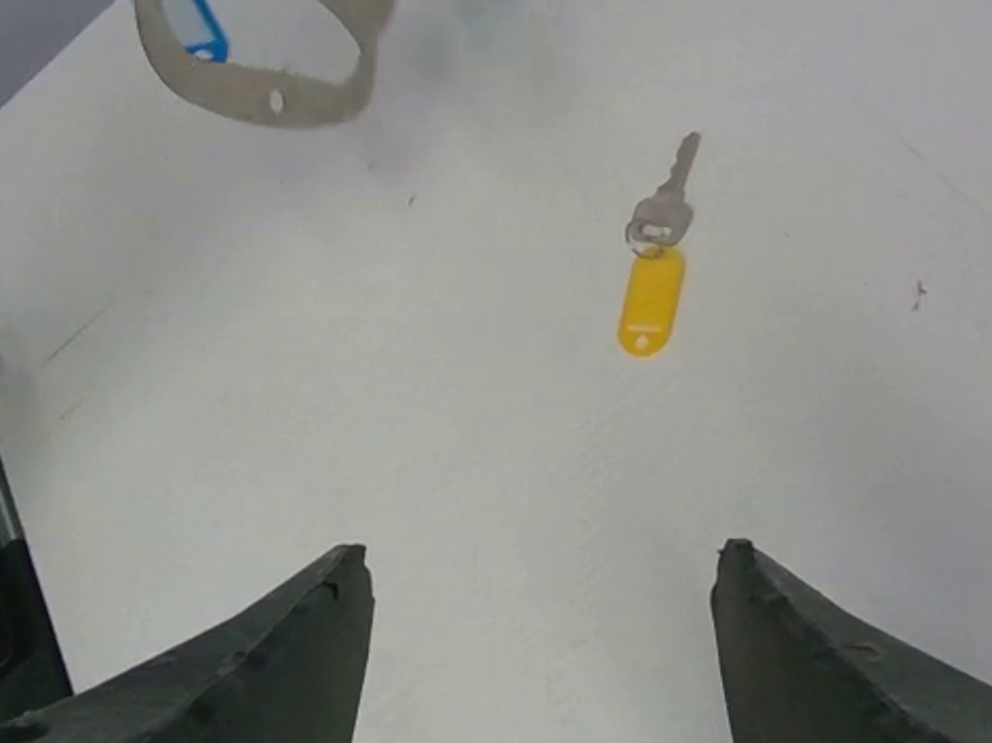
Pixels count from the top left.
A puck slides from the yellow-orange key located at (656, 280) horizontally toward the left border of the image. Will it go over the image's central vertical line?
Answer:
yes
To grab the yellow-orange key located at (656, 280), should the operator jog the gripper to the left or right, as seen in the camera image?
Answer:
right
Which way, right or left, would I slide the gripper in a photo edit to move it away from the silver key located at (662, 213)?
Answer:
left
